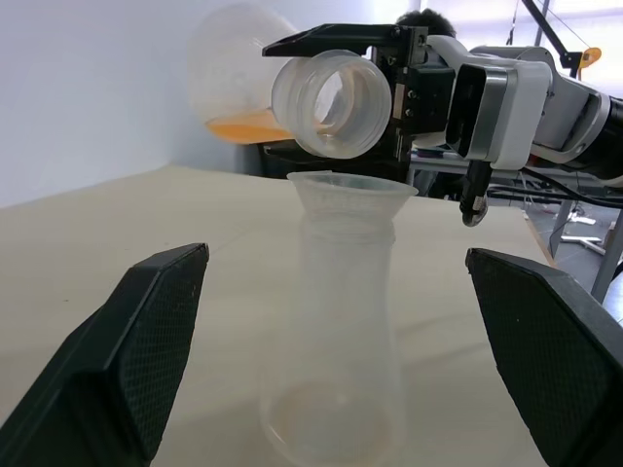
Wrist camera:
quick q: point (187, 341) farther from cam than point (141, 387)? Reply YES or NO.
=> YES.
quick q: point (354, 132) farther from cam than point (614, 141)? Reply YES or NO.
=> NO.
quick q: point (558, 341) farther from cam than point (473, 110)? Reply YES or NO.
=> NO.
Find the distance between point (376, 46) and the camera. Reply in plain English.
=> It's about 0.187 m away.
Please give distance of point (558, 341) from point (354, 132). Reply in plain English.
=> Just about 0.146 m.
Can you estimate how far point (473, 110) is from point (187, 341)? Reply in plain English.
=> Best guess: 0.166 m.
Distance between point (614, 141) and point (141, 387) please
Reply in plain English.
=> Roughly 0.330 m in a straight line.
